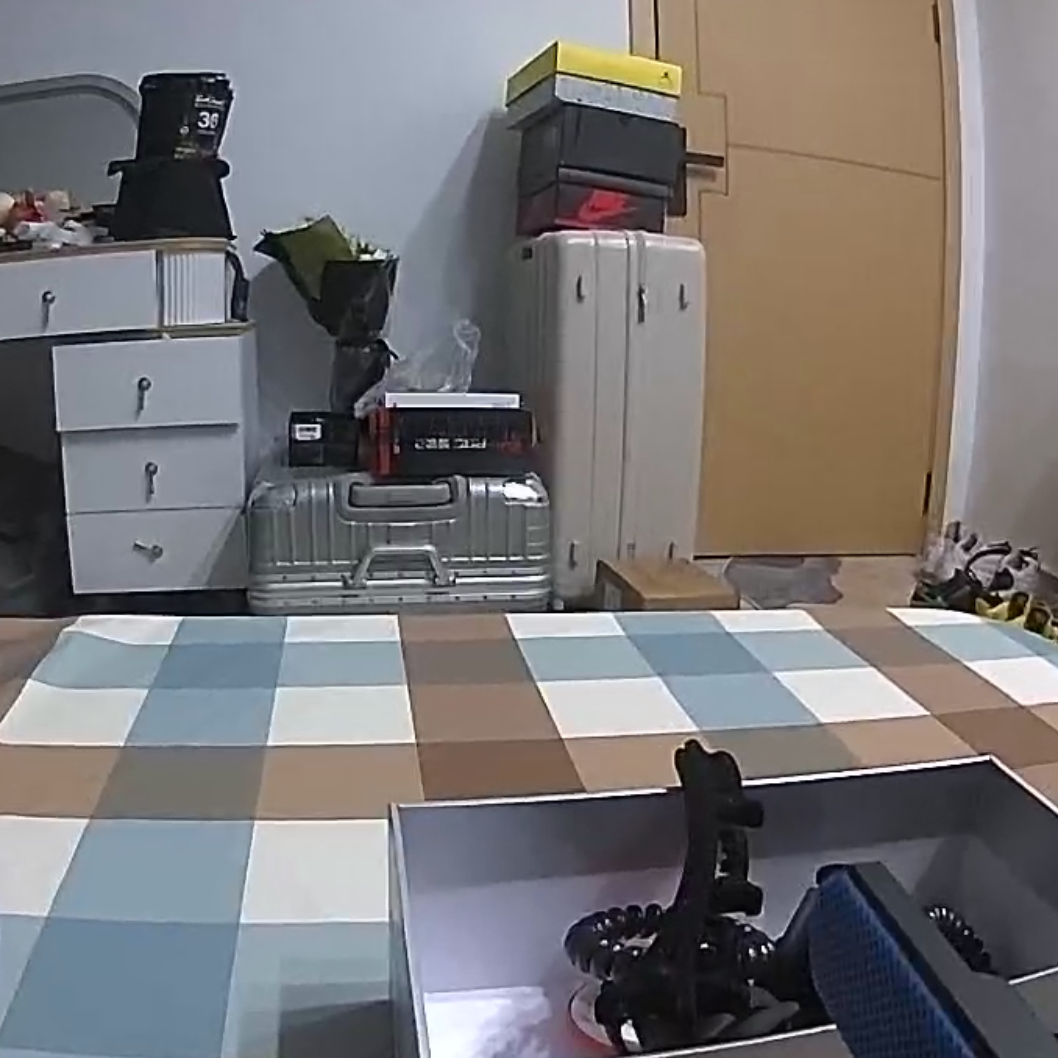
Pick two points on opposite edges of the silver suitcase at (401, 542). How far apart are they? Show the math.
Physical span ≈ 47.0 cm
Edge pixels: (248, 542), (551, 542)
Span in pixels = 551 − 248 = 303 px
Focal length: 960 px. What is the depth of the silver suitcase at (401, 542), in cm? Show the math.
Distance = focal length × physical span ÷ span in pixels = 960 × 47.0 ÷ 303 = 148.9 cm
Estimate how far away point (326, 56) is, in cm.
185.5
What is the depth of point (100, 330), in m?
1.55
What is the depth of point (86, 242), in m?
1.57
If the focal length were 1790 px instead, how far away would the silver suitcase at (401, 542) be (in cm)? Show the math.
Distance = focal length × physical span ÷ span in pixels = 1790 × 47.0 ÷ 303 = 277.7 cm
